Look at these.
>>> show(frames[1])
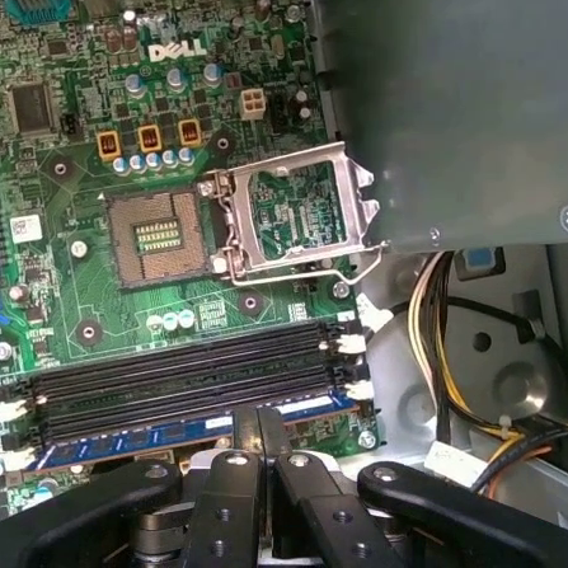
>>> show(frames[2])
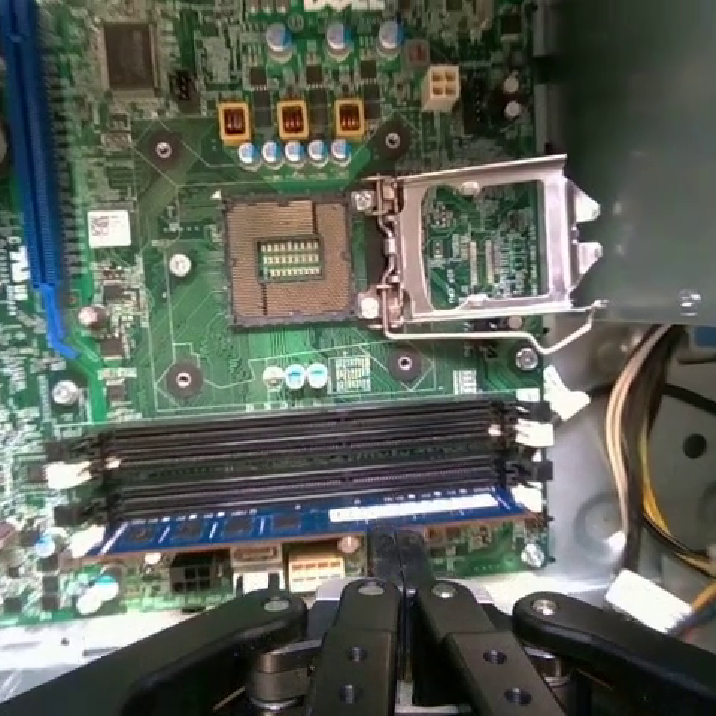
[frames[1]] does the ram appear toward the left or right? left
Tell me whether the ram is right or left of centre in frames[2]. left
